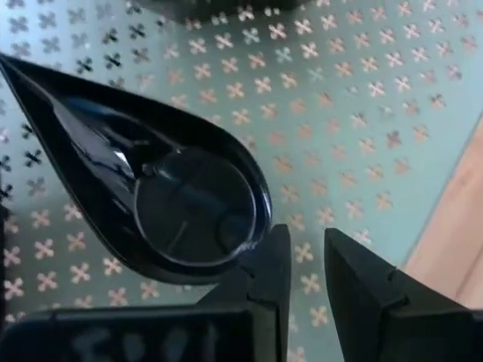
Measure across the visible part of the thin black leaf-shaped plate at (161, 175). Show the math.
Real size ≈ 4.6 cm
Edges: (98, 237), (148, 98)
Apparent size = √((148 − 98)² + (237 − 98)²) = 148 px
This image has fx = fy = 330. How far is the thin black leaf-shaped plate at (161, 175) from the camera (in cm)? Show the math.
Distance from the camera = focal length × real size ÷ apparent size = 330 × 4.6 ÷ 148 = 10.3 cm
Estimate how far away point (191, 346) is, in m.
0.04
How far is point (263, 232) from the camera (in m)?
0.11
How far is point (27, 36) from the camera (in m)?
0.13
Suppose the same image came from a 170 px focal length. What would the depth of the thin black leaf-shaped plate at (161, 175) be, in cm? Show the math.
Distance from the camera = focal length × real size ÷ apparent size = 170 × 4.6 ÷ 148 = 5.3 cm
